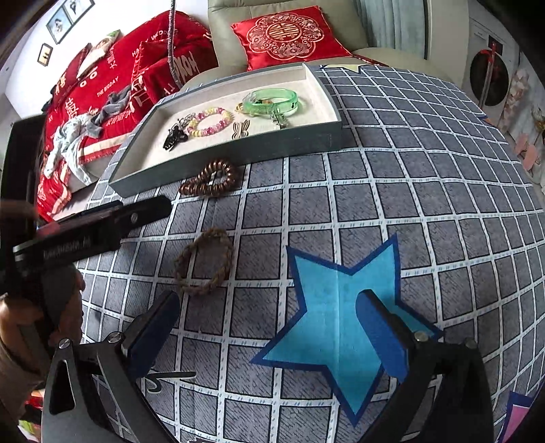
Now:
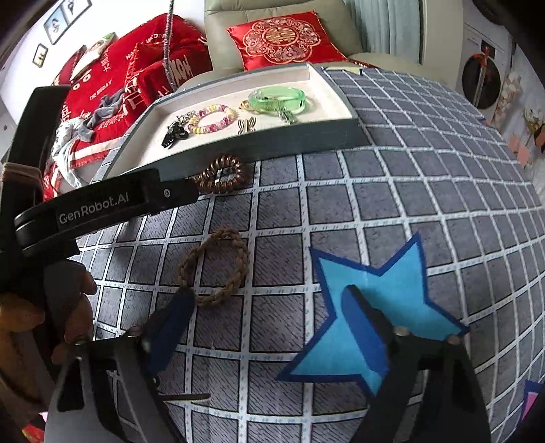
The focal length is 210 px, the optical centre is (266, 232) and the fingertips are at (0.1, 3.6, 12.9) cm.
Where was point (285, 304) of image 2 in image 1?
[262, 296]
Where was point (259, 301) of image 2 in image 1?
[240, 292]
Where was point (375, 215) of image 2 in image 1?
[353, 216]
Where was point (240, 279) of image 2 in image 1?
[224, 273]
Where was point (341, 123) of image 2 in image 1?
[326, 127]
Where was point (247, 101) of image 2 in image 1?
[242, 104]
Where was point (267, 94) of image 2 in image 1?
[261, 97]
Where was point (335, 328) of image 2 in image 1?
[304, 321]
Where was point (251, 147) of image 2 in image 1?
[242, 151]
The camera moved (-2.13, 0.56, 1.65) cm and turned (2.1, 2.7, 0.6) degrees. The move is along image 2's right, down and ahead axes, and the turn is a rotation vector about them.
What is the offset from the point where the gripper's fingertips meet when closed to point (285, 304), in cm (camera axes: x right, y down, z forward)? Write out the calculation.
Match in image 1: (262, 296)
Lens distortion: small
With the camera's turn undone = (262, 296) rotated by (-2.1, -2.7, -0.6) degrees = (253, 305)
Disparity in x = 253 - 285 = -32 px
Pixels from centre = 253 - 266 = -13 px
Depth = (focal length * move right - pixels from centre * move ahead) / disparity = (210 * (-2.13) - (-13) * 1.65) / (-32) = (-447.3 - (-21.45)) / (-32) = -425.85 / (-32) = 13.3 cm
Right of the camera: about 1.2 cm
Down from the camera: about 4.8 cm
Offset = (right, down, depth) - fingertips = (1.2, 4.8, 13.3) - (0.1, 3.6, 12.9) = (1.1, 1.2, 0.4) cm
Between the fingers? maybe
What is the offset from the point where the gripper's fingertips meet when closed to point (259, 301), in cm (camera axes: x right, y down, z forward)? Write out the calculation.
Match in image 1: (240, 292)
Lens distortion: small
With the camera's turn undone = (240, 292) rotated by (-2.1, -2.7, -0.6) degrees = (230, 301)
Disparity in x = 230 - 259 = -29 px
Pixels from centre = 230 - 266 = -36 px
Depth = (focal length * move right - pixels from centre * move ahead) / disparity = (210 * (-2.13) - (-36) * 1.65) / (-29) = (-447.3 - (-59.4)) / (-29) = -387.9 / (-29) = 13.4 cm
Right of the camera = (x - centre x) * depth / focal length = (259 - 266) * 13.4 / 210 = -0.4 cm
Down from the camera = (y - centre y) * depth / focal length = (301 - 232) * 13.4 / 210 = 4.4 cm
Offset = (right, down, depth) - fingertips = (-0.4, 4.4, 13.4) - (0.1, 3.6, 12.9) = (-0.5, 0.8, 0.5) cm
Between the fingers? yes
